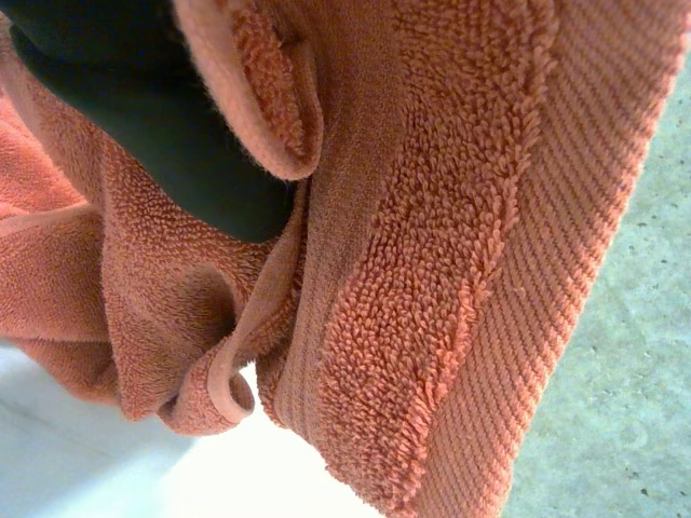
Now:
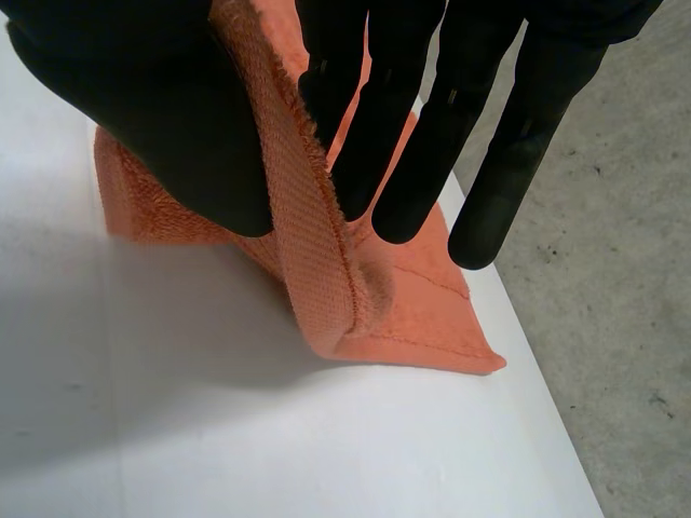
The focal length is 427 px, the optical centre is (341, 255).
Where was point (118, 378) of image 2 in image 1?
out of view
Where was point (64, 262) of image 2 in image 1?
out of view
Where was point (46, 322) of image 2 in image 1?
out of view
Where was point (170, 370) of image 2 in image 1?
out of view
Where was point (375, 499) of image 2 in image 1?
out of view
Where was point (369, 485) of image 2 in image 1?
out of view
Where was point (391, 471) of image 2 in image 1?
out of view
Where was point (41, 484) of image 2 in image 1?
out of view
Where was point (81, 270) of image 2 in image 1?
out of view
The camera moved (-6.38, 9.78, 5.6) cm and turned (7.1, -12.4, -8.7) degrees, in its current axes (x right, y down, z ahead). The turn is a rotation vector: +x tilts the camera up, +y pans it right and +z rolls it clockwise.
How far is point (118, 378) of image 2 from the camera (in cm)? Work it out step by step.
Match in image 1: out of view, so can't triangulate
Estimated depth ≈ 12.9 cm
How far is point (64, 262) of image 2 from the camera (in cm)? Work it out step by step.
Match in image 1: out of view, so can't triangulate
Estimated depth ≈ 13.2 cm
